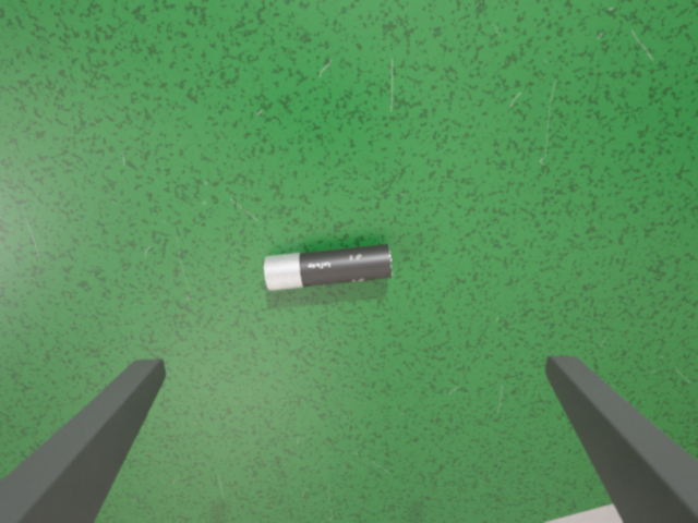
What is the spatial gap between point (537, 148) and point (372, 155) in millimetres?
82

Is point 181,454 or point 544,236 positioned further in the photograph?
point 181,454

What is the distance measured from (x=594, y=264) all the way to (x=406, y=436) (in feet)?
0.526

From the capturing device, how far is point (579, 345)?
27.1cm

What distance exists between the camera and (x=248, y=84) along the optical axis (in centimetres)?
20.8

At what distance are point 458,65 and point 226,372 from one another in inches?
8.42

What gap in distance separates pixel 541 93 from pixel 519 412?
0.646ft

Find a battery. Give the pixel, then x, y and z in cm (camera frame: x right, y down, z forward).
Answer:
[327,267], at (-1.1, 0.3, 22.8)

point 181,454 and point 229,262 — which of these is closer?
point 229,262

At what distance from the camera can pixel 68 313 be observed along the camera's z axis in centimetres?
25.7

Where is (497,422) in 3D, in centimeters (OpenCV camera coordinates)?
(9.8, 10.6, 29.6)

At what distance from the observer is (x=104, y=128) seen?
0.704ft

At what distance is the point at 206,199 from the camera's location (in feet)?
0.755

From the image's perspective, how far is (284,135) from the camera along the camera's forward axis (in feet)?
0.713

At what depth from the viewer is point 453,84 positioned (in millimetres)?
209

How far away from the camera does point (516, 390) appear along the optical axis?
0.934 ft

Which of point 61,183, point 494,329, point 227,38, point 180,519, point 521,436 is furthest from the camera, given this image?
point 180,519

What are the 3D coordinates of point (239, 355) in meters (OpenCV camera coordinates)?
(-0.066, 0.057, 0.270)
